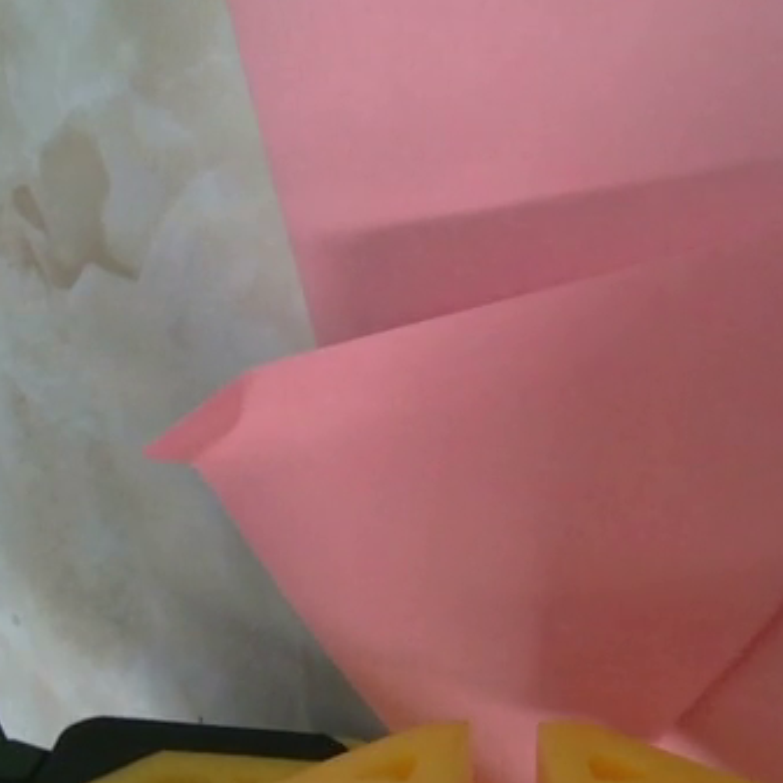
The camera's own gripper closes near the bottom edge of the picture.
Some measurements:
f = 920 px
Relative to the gripper, where exactly is the paper @ (735, 315): left/right, above/below, ahead/behind, in centimeters?
right 2.0; up 4.5; forward 0.9
